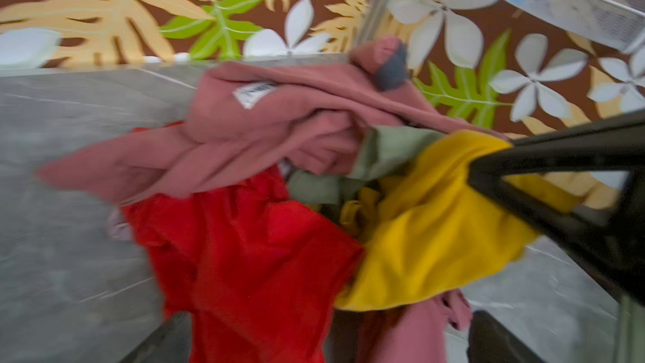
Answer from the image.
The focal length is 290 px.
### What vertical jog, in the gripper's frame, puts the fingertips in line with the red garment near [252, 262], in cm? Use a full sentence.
The up/down offset of the red garment near [252, 262] from the tool axis, in the tool frame, is 6.1cm down.

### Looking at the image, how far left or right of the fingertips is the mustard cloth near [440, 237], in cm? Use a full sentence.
The left/right gap between the gripper fingers and the mustard cloth near [440, 237] measures 5.6cm to the right.

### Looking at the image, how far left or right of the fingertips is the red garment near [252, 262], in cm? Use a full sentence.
The left/right gap between the gripper fingers and the red garment near [252, 262] measures 5.3cm to the left.

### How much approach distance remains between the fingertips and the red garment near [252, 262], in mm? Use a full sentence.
The approach-axis offset between the TCP and the red garment near [252, 262] is 93mm.

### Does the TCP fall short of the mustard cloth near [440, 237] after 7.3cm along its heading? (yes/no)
no

